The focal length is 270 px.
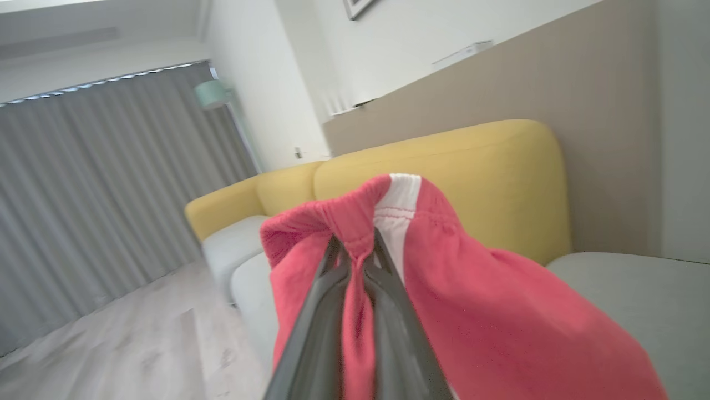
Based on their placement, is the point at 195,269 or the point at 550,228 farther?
the point at 195,269

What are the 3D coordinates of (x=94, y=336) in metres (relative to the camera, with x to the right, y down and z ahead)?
(-1.979, 0.947, 1.959)

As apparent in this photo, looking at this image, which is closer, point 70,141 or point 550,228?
point 550,228

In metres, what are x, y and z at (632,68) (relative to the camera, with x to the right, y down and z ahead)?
(0.649, -0.337, 0.595)

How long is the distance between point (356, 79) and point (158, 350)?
2.010 m

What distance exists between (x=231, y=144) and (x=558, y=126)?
3269mm

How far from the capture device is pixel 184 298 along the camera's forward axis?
82.92 inches

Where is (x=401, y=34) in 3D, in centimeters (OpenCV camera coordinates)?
(23.6, -89.8, 135.0)

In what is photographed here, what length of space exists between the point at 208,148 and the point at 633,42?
344.5 centimetres

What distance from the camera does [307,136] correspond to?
1.982 m

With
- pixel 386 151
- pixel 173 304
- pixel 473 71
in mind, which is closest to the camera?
pixel 473 71

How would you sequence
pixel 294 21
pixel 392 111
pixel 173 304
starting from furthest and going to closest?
pixel 173 304 → pixel 294 21 → pixel 392 111

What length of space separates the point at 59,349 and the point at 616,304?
3217 mm

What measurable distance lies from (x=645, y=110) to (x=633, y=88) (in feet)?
0.201

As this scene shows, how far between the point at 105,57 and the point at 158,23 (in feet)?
2.090

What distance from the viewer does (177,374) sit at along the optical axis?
1267 mm

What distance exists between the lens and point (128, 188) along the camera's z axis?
2698 mm

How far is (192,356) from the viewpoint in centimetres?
135.8

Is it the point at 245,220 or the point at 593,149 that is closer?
the point at 593,149

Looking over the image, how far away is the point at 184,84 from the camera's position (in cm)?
295.1

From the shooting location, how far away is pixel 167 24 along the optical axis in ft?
8.299

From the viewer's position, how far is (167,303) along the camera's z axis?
2119 millimetres

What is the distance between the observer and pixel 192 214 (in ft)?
7.818
